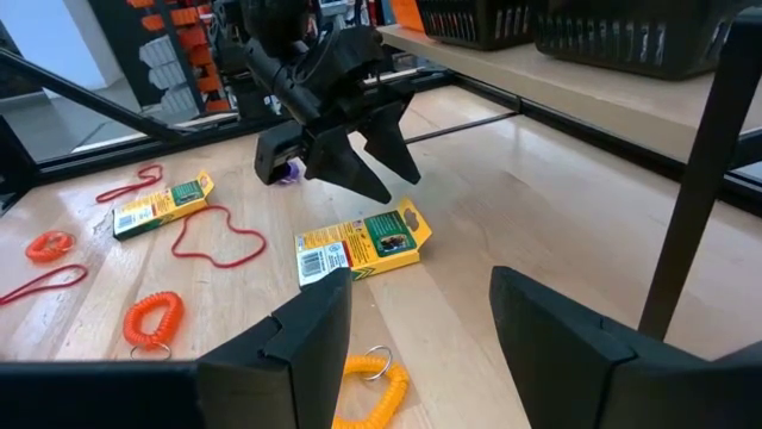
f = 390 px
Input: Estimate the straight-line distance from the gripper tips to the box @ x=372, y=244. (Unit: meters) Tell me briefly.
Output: Around 0.213m to the box @ x=372, y=244.
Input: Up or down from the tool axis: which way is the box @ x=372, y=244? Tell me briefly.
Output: You'd move down.
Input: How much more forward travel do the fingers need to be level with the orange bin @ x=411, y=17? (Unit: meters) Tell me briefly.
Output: Roughly 0.324m.
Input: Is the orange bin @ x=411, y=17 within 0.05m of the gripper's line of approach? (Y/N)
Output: N
